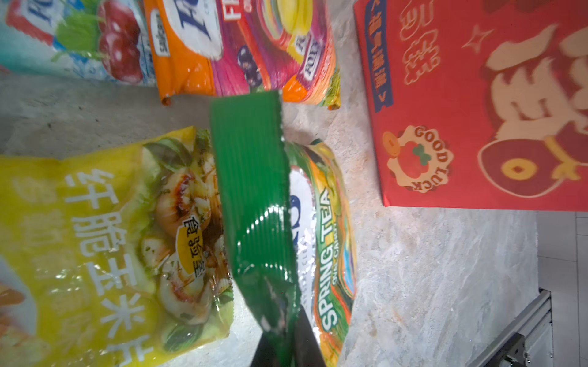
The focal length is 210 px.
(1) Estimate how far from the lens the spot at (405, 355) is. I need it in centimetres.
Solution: The distance between the lens and the spot at (405, 355) is 25.7 centimetres.
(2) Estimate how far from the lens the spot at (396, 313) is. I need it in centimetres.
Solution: The distance between the lens and the spot at (396, 313) is 24.9 centimetres.
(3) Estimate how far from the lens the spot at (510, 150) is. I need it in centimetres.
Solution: The distance between the lens and the spot at (510, 150) is 14.3 centimetres.
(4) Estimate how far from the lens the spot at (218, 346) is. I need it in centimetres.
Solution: The distance between the lens and the spot at (218, 346) is 15.5 centimetres.
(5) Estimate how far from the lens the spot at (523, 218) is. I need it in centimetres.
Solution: The distance between the lens and the spot at (523, 218) is 43.9 centimetres.
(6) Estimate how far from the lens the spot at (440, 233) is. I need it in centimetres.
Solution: The distance between the lens and the spot at (440, 233) is 29.4 centimetres.
